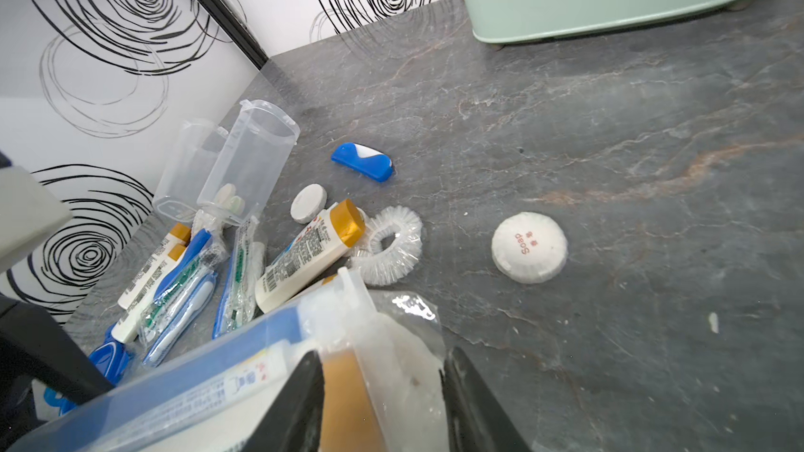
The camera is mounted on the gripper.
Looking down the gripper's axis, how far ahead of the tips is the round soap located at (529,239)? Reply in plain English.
In the gripper's forward direction, the gap from the tips to the round soap located at (529,239) measures 10.9 cm.
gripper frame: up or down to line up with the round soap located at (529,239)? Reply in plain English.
In the end effector's frame, the vertical direction toward the round soap located at (529,239) is down.
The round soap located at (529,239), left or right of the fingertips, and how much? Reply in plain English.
The sideways correction needed to align the end effector with the round soap located at (529,239) is 9.5 cm right.
